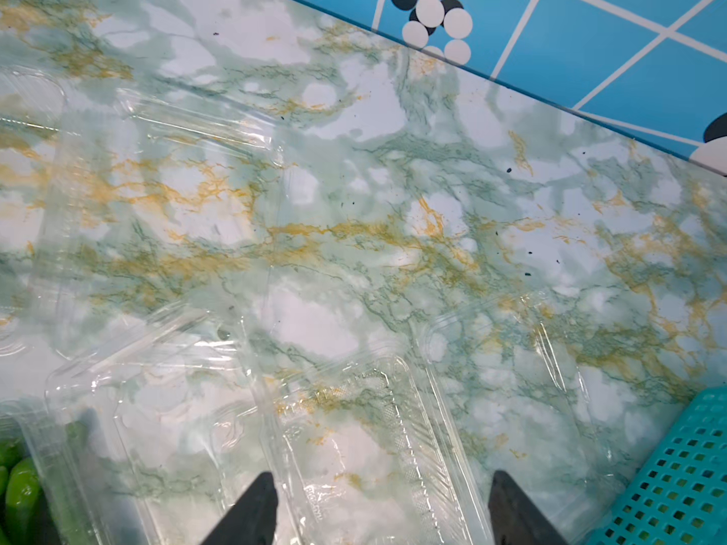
> remaining TCP advance to the green pepper seen at (25, 495)? Reply in plain English.
Counting only the direction the gripper points, the green pepper seen at (25, 495) is ahead of the jaw tips by 3.1 inches.
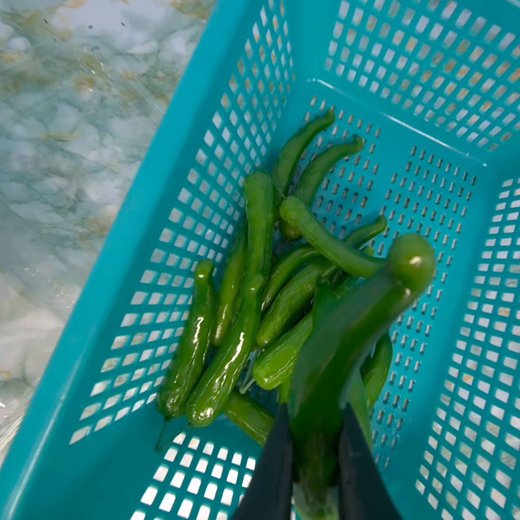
> remaining TCP advance to the teal basket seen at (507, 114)? Reply in plain English.
Counting only the direction the gripper points, the teal basket is ahead of the jaw tips by 7.5 inches.
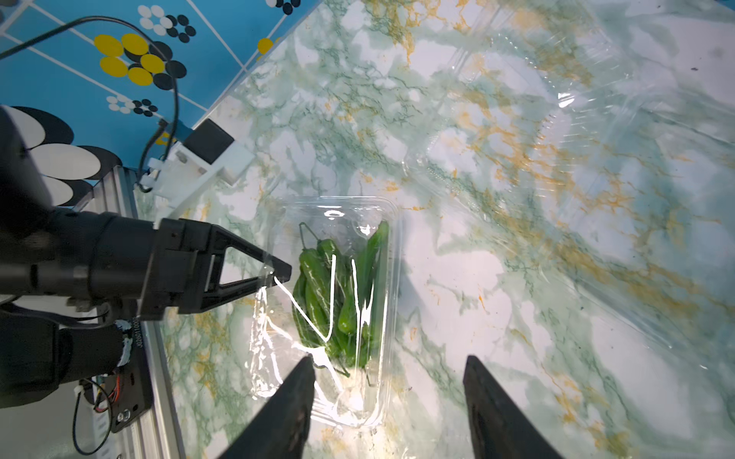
> remaining TCP advance to the container seen at (350, 399)? Reply in plain English.
Counting only the direction the gripper points, the container seen at (350, 399) is ahead of the jaw tips by 3.6 inches.
